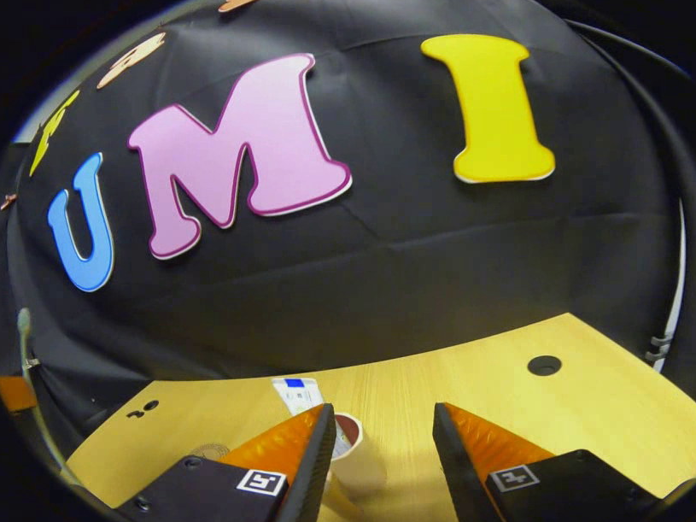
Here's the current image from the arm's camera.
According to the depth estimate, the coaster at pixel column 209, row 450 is 30.3 centimetres from the camera.
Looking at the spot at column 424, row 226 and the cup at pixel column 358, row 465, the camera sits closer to the cup at pixel column 358, row 465.
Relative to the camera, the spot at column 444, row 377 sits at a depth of 36.8 centimetres.
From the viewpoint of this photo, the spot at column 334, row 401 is 39.2 centimetres away.
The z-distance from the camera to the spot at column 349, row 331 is 46.2 centimetres.
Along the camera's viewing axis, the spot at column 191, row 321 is 49.1 centimetres out.
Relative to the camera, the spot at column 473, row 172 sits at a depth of 34.7 centimetres.
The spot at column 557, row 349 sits 31.4 centimetres from the camera.
